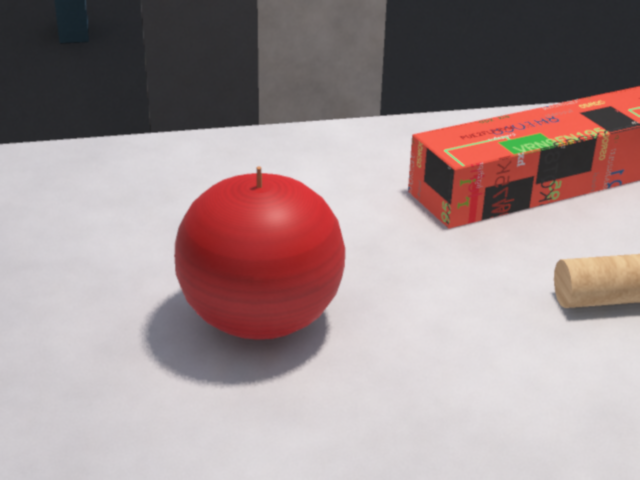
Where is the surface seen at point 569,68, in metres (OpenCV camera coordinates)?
(0.689, -0.474, 2.867)

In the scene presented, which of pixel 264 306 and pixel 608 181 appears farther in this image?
pixel 608 181

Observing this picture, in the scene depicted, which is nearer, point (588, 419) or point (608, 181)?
point (588, 419)

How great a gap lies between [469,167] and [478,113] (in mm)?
158

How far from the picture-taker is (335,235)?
0.48 meters

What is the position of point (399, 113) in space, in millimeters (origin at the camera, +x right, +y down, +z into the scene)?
(199, -317, 2604)

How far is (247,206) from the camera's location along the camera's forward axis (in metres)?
0.47

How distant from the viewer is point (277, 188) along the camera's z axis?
481 millimetres

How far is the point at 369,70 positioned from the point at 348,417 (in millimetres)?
1845

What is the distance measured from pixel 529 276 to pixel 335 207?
0.12 metres

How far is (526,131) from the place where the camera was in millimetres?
616

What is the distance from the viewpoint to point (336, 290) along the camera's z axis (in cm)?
49.5

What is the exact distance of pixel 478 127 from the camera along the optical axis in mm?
619

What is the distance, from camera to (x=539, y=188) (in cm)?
61.3

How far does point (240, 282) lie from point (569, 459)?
0.530 ft

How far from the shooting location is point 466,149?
0.59 meters

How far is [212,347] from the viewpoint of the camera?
1.646 feet

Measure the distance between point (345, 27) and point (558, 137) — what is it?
1623 millimetres

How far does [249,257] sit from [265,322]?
0.110ft

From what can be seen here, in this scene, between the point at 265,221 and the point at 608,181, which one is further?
the point at 608,181

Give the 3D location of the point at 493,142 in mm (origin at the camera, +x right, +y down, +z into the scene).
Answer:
(101, -57, 603)
